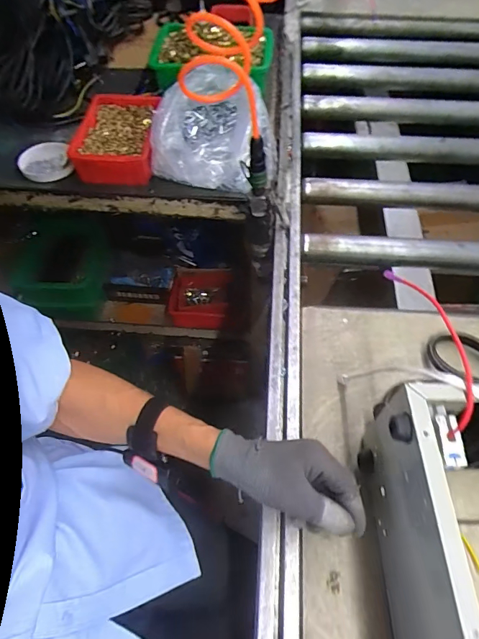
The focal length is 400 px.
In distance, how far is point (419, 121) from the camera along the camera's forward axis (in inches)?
36.95

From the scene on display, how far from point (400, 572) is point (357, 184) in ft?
2.066

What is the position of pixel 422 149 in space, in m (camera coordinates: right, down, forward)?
(0.388, -0.361, 0.858)

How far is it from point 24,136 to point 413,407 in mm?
847

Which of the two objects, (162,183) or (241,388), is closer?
(162,183)

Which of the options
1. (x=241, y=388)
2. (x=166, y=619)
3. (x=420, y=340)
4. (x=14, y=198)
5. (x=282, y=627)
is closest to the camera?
(x=282, y=627)

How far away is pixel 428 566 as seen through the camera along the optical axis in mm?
387

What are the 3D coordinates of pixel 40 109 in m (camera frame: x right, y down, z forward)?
(-0.405, -0.429, 0.825)

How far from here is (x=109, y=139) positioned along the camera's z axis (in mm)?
727

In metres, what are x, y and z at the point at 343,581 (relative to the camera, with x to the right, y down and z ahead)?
(0.103, 0.259, 0.401)

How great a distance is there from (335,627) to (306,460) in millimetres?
158

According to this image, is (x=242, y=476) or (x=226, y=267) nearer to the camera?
(x=242, y=476)

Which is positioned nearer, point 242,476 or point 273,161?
point 242,476

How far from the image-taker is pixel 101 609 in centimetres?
43.9

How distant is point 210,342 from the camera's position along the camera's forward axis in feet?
3.470

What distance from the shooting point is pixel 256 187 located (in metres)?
0.610

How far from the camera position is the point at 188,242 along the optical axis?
1044mm

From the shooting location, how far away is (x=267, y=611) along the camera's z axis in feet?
1.277

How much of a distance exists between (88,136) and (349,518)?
2.323 feet

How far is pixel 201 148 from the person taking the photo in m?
0.734

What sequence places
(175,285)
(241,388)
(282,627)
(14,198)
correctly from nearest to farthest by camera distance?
(282,627) → (14,198) → (175,285) → (241,388)

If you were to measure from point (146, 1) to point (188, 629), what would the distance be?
1335 mm

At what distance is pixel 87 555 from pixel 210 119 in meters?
0.748
